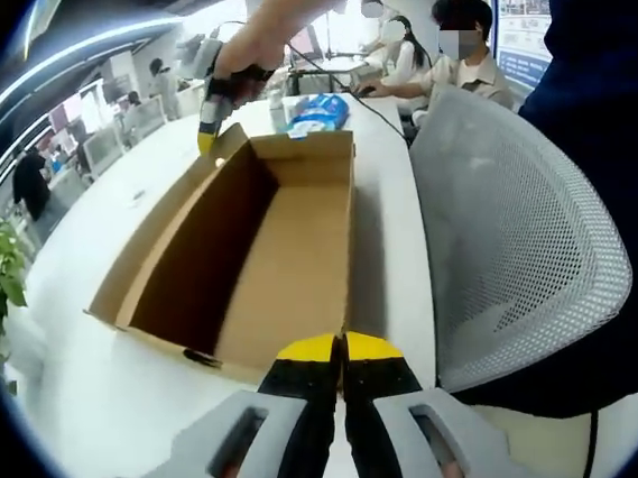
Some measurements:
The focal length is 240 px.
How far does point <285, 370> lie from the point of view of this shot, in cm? About 7.7 centimetres from the camera.
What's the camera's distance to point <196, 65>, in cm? Roughly 22.5 centimetres from the viewpoint.
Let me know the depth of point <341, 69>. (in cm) Roughly 81.2 centimetres from the viewpoint.
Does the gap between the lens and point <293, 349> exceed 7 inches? no
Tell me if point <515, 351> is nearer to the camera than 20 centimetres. yes
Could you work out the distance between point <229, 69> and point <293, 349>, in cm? Best guess: 32.0 centimetres.
